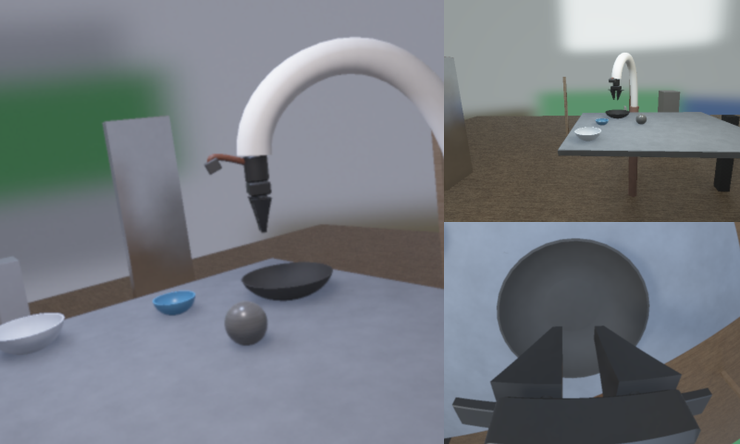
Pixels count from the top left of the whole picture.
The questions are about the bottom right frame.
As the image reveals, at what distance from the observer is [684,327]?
342 mm

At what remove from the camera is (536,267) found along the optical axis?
0.242m

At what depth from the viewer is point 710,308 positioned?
33.2 centimetres

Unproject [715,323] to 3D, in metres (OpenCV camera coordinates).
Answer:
(0.229, -0.009, 0.351)

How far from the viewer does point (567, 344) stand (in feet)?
1.027

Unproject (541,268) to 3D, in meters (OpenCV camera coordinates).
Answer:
(-0.061, -0.078, 0.248)

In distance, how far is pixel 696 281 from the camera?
0.303 meters

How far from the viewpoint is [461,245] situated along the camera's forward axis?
22.6 centimetres

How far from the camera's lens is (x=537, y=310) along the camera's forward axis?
0.284 metres

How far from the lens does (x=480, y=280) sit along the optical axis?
0.837 feet

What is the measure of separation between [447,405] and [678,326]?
47.8 centimetres

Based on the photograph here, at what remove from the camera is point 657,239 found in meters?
0.262

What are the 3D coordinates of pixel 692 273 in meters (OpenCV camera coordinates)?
(0.156, -0.085, 0.295)
